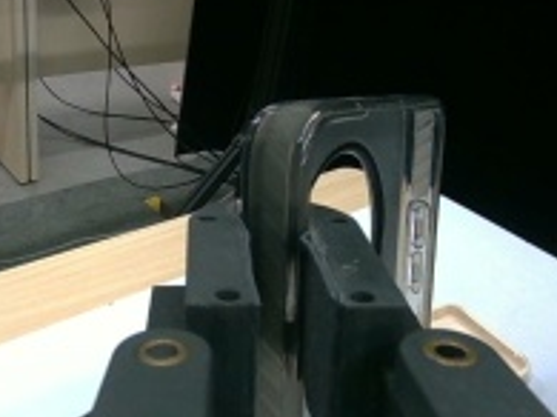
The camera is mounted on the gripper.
Q: Quick check: how far is the surface at (347,381) from the case at pixel (275,209)?
A: About 3.3 cm apart.
Q: which one is more distant the surface at (461,127) or the surface at (64,361)
A: It's the surface at (461,127).
Q: Depth-wise, the surface at (347,381) or the case at pixel (275,209): which comes first?
A: That would be the surface at (347,381).
Q: Between the surface at (529,49) and the surface at (4,204), which is nearer the lens?
A: The surface at (529,49), by the look of it.
